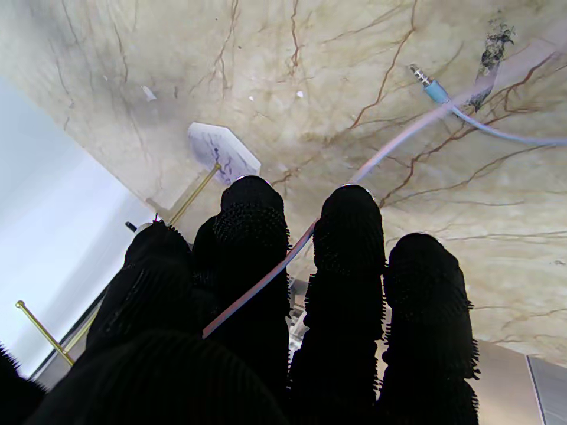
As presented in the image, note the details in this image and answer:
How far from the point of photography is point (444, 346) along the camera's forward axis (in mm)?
91

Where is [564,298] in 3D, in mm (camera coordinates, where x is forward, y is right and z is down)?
(266, 217, 67)

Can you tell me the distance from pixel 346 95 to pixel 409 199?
102 millimetres

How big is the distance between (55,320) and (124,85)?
4.592 feet

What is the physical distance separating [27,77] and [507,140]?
68.2 centimetres

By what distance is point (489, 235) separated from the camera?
0.836ft

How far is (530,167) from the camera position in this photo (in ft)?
0.641

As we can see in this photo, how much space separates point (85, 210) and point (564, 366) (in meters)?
1.555

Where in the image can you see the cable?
[404, 132]

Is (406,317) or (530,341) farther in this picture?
(530,341)

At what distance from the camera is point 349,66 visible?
0.202 meters

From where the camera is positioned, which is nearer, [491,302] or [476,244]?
[476,244]

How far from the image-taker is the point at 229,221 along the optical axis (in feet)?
0.321

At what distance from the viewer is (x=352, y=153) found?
10.31 inches

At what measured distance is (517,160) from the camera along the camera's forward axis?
19.6 cm

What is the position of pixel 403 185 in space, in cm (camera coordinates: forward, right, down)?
(26.0, 9.2, -2.0)

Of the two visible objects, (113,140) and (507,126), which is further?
(113,140)

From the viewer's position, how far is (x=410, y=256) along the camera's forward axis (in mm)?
97
